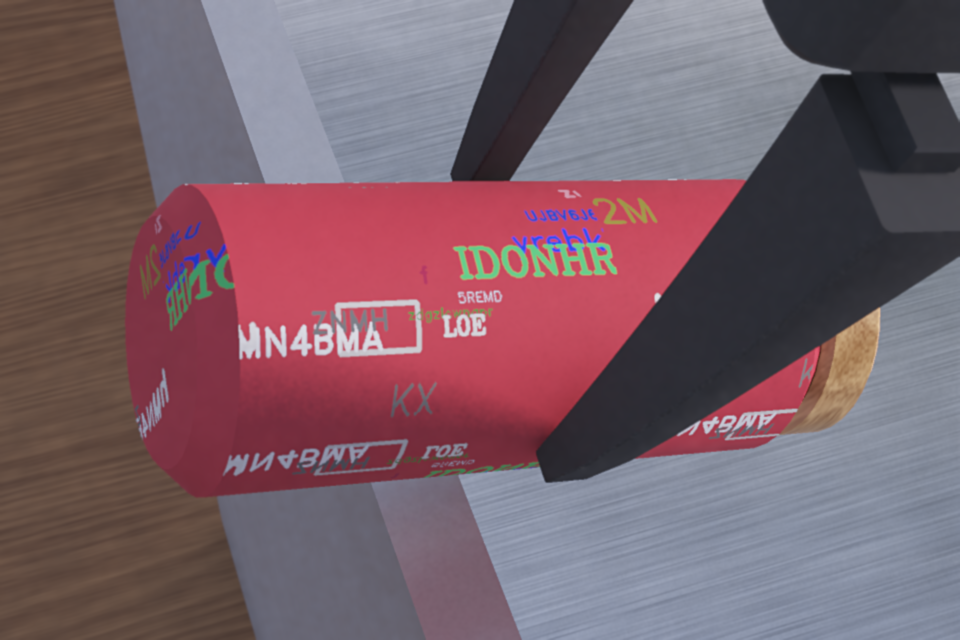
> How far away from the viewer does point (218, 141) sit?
58.2 cm
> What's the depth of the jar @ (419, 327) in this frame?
33.4 cm
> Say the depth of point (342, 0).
71.7 cm
